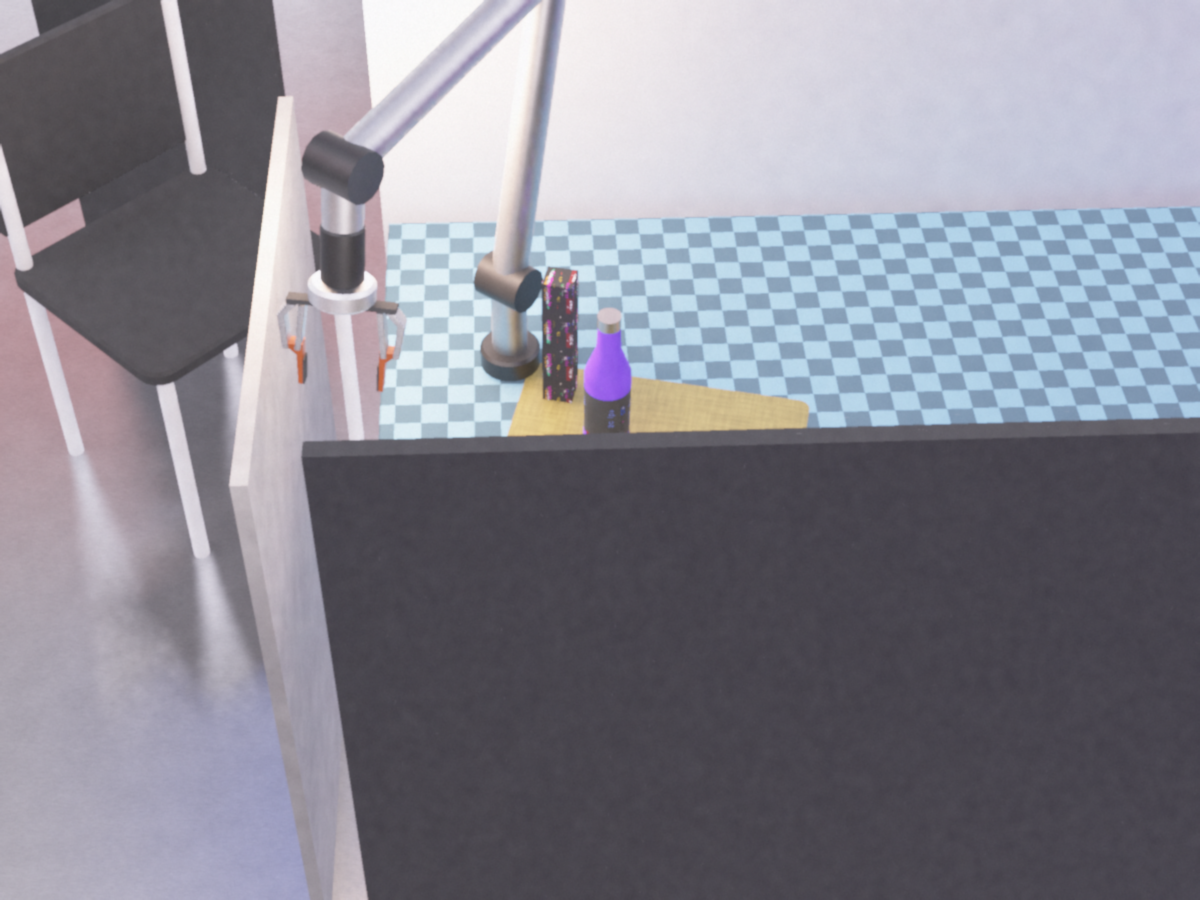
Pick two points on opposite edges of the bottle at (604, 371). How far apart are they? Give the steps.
Physical span ≈ 5.9 cm
Endpoints: (584, 371), (631, 371)
Apparent span = 631 - 584 = 47 px
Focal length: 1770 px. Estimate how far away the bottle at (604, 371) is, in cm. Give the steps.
Distance = focal length * physical span / apparent span = 1770 * 5.9 / 47 = 222.2 cm
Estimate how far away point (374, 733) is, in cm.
187.1
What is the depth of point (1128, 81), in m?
2.58
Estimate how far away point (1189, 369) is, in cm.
246.8
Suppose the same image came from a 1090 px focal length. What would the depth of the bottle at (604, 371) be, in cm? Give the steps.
Distance = focal length * physical span / apparent span = 1090 * 5.9 / 47 = 136.8 cm
